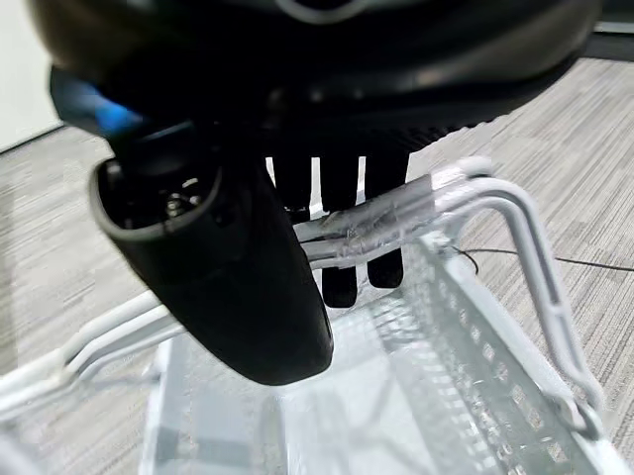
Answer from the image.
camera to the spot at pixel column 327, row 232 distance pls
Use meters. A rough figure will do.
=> The depth is 0.11 m.
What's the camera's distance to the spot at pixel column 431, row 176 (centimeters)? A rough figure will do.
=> Roughly 12 cm.
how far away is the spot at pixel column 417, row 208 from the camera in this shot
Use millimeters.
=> I'd say 109 mm.
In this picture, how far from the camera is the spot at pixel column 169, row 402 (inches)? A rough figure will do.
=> The spot at pixel column 169, row 402 sits about 10 in away.
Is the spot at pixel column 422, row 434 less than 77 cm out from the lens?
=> Yes
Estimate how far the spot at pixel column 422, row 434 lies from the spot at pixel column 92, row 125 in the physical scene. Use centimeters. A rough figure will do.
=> About 42 cm, straight-line.
